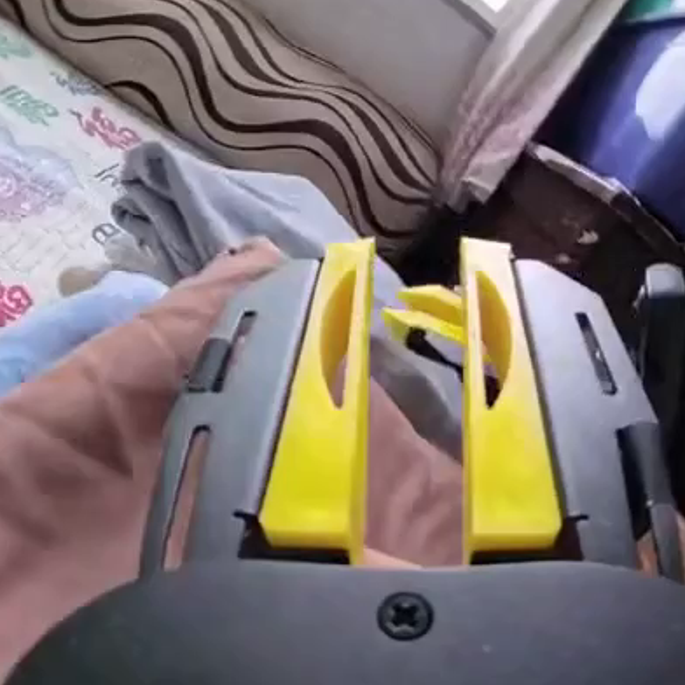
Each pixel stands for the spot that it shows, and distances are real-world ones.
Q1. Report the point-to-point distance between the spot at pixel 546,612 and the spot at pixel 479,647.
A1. about 0.9 cm

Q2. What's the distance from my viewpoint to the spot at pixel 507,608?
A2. about 5.2 cm

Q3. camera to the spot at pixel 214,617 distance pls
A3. about 5.5 cm

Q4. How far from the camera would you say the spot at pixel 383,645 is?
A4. about 5.1 cm

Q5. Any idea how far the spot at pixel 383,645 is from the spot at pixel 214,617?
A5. about 2.0 cm

